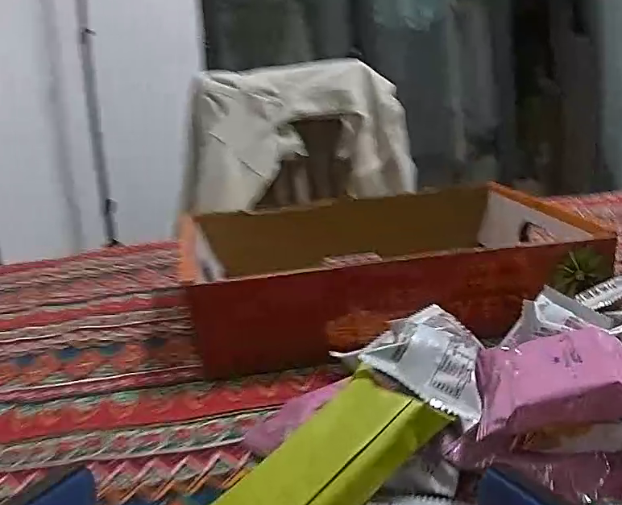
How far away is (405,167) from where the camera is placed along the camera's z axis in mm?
1465

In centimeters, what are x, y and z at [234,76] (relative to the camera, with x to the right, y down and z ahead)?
(-18.0, -42.2, 138.8)

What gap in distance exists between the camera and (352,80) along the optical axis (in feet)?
4.632

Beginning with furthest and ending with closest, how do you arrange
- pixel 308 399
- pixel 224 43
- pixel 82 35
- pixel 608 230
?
pixel 224 43 → pixel 82 35 → pixel 608 230 → pixel 308 399

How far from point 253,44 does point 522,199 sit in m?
1.772

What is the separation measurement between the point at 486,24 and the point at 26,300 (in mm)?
2163

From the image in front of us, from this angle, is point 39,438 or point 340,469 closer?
point 340,469

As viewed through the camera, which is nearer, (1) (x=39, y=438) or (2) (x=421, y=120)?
(1) (x=39, y=438)

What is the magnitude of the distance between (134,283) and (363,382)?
1.303ft

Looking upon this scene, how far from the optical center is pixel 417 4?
7.395 feet

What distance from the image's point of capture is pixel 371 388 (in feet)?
0.871

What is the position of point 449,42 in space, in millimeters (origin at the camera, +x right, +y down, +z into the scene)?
(564, -870, 2318)

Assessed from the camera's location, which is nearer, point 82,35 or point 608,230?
point 608,230

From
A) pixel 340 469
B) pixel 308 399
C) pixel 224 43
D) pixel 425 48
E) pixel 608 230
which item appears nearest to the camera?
pixel 340 469

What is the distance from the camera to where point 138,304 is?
54.8cm

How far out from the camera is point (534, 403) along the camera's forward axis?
24.4 cm

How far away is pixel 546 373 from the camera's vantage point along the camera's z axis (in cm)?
25.8

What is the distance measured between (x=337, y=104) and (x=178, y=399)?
1144 mm

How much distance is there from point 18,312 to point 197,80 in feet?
3.110

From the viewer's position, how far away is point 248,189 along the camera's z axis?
139.8 centimetres

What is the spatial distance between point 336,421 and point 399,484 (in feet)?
0.157

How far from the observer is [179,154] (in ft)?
6.464

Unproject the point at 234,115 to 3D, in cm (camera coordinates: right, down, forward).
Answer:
(-17.6, -32.4, 138.1)
